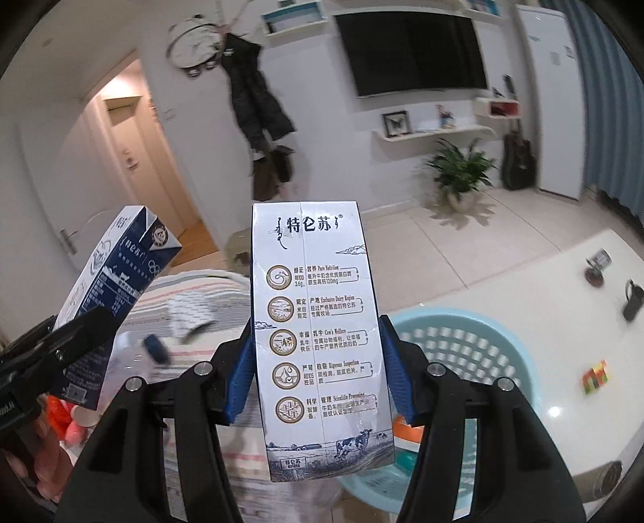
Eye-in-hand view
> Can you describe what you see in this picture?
My gripper is holding an upright white carton with Chinese writing and a cow picture, with a blue basket, a white table, a striped cloth and a second carton nearby, and a wall-mounted TV, a potted plant and a guitar in the background.
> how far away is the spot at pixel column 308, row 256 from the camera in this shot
Its depth is about 105 mm.
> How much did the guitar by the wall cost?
I can't tell its price from a photo.
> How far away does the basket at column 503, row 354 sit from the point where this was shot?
About 241 mm.
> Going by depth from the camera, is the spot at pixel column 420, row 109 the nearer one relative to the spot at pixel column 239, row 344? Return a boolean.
False
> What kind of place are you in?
I'm indoors, in a home-like room with a pale tiled floor and white walls.
